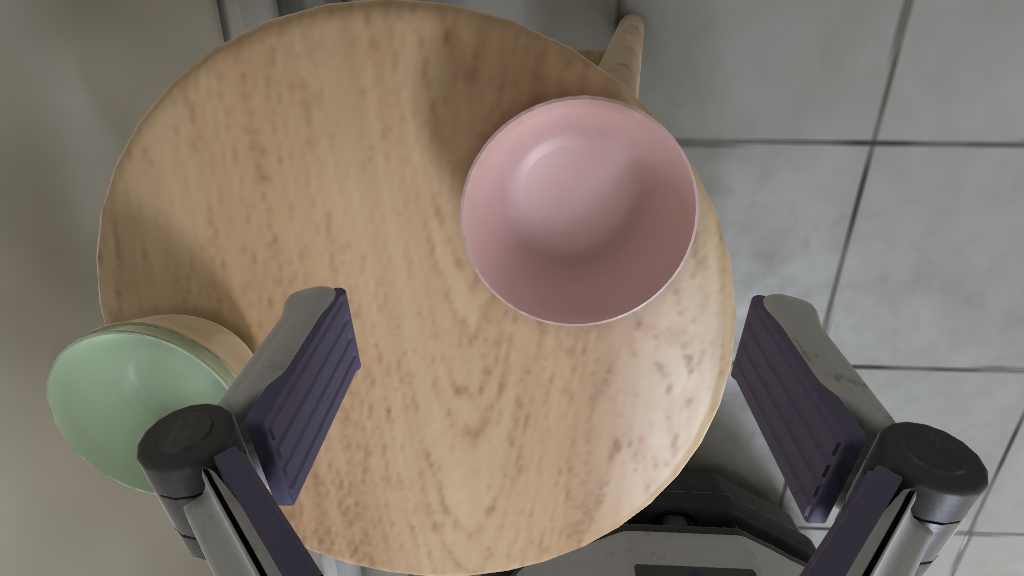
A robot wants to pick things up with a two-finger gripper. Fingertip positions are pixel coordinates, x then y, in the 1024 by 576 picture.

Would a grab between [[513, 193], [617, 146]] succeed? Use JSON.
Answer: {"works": false, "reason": "too_narrow"}

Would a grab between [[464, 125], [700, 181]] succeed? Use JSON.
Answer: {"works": true}

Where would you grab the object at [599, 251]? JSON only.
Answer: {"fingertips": [[453, 195], [689, 145]]}

